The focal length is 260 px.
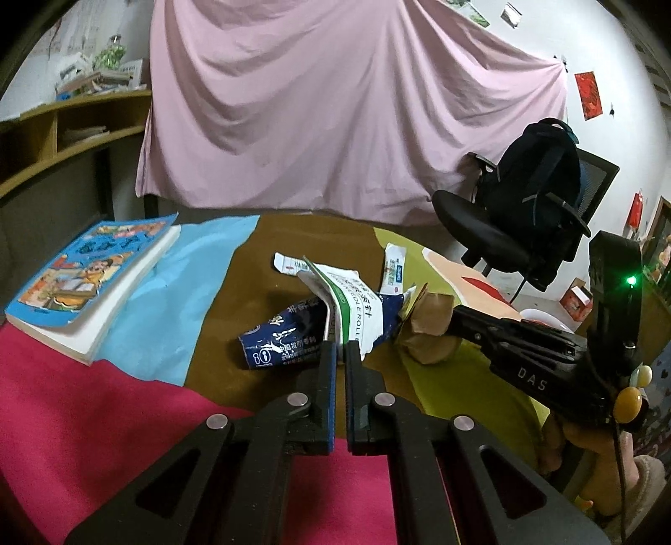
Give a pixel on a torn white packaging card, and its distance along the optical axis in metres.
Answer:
(357, 310), 0.138 metres

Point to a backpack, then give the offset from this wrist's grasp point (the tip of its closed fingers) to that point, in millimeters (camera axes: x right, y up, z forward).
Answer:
(524,201), offset (568, 281, 468)

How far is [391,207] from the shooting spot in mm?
1036

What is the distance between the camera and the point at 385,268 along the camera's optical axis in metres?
0.26

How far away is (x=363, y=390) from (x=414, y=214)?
109.0cm

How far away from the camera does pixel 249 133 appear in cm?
76.7

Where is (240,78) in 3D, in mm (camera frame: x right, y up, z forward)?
(-329, 692, 621)

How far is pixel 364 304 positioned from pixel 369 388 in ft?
0.22

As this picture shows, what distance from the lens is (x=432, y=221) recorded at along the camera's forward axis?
3.544 feet

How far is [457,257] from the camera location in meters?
1.23

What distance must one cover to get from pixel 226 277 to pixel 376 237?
0.20 m

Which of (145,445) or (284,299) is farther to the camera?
(284,299)

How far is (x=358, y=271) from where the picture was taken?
0.832 feet

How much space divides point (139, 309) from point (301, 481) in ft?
0.55

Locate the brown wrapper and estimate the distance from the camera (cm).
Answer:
[432, 331], 17.5 cm

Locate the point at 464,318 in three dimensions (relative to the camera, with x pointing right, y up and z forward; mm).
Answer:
(93, -26, 171)

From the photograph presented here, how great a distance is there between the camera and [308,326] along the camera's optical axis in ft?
0.48

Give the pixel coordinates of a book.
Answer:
(92, 276)

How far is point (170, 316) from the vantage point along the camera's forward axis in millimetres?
154

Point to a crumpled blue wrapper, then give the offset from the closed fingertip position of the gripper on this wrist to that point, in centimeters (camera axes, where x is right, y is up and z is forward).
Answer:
[277, 340], offset (-3.3, 0.3, 0.7)

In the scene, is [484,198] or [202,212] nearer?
[484,198]

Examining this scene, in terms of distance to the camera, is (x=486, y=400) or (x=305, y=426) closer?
(x=305, y=426)
